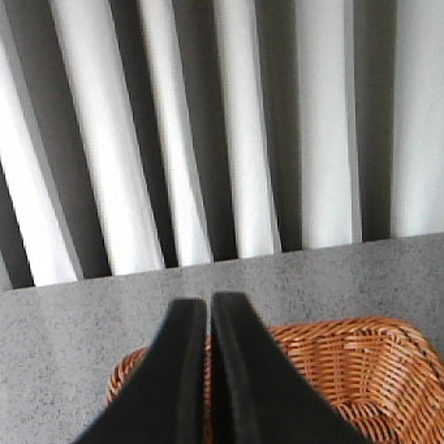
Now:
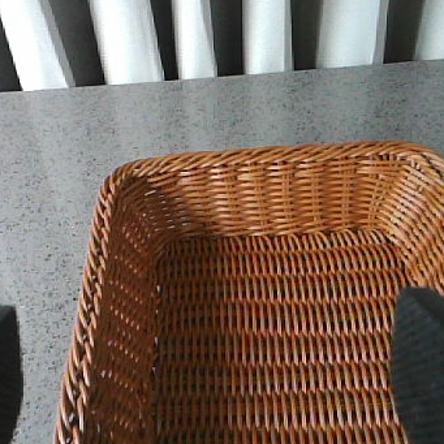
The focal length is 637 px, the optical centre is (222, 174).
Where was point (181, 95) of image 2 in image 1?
[181, 281]
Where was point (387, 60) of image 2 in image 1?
[365, 239]
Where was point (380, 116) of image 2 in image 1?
[364, 291]
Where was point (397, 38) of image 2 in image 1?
[373, 217]
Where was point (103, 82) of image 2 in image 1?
[109, 273]
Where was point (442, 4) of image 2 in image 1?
[407, 188]
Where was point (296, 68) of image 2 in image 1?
[284, 250]
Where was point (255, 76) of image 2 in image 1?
[248, 259]
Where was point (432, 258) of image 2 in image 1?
[421, 427]
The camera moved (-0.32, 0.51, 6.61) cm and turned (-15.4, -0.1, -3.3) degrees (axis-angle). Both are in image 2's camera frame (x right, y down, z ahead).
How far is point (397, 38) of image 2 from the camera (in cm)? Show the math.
Same point in image 1: (373, 217)
Lens distortion: small
Corrected for the turn = (373, 217) rotated by (15.4, 0.1, 3.3) degrees = (379, 53)
Disparity in x = 379 - 397 = -18 px
Pixels from centre = 379 - 222 = 157 px
Depth = (focal length * move right - pixels from centre * move ahead) / disparity = (637 * (-0.32) - 157 * 6.61) / (-18) = (-203.84 - 1037.77) / (-18) = -1241.61 / (-18) = 69.0 cm
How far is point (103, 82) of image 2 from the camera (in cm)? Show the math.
Same point in image 1: (109, 273)
Lens distortion: small
Corrected for the turn = (109, 273) rotated by (15.4, 0.1, 3.3) degrees = (110, 94)
Disparity in y = 94 - 82 = 12 px
Pixels from centre = 94 - 174 = -80 px
Depth = (focal length * move down - pixels from centre * move ahead) / disparity = (637 * 0.51 - (-80) * 6.61) / 12 = (324.87 - (-528.8)) / 12 = 853.67 / 12 = 71.1 cm
